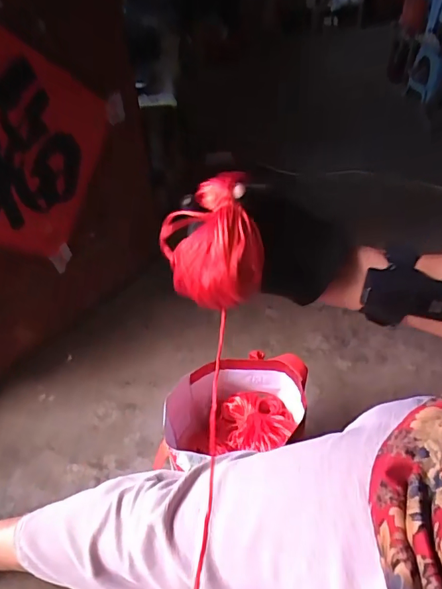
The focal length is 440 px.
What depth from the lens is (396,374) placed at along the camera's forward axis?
929mm

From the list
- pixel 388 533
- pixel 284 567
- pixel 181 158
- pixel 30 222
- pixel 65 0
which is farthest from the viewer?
pixel 181 158

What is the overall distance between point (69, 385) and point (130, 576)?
0.523 m

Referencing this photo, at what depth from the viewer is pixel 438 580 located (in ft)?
0.868

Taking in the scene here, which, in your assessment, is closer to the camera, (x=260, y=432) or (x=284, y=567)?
(x=284, y=567)

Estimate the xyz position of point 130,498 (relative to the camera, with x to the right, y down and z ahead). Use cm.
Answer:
(-11.2, 25.1, 54.2)

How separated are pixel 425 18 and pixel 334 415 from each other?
1.806 metres

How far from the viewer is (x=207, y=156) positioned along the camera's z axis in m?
1.366

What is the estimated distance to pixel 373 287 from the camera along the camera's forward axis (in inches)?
14.36

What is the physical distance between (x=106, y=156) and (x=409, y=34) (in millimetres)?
1510

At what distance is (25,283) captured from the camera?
38.55 inches

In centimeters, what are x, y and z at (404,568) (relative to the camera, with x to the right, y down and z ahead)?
(12.3, 18.3, 29.5)

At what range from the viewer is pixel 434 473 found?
1.089 feet

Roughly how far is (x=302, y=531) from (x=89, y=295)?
865 millimetres

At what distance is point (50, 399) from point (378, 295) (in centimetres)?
78.1

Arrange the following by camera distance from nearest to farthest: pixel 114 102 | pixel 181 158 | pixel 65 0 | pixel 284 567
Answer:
pixel 284 567
pixel 65 0
pixel 114 102
pixel 181 158

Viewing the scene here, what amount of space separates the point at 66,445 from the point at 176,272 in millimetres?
635

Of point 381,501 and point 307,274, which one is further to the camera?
point 307,274

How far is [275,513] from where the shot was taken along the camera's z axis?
0.412 m

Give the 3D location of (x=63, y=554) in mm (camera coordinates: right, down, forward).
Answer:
(-201, 332, 563)

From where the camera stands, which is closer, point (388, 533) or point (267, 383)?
point (388, 533)

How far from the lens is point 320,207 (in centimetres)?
161.0

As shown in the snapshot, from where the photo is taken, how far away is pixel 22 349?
101.1 centimetres
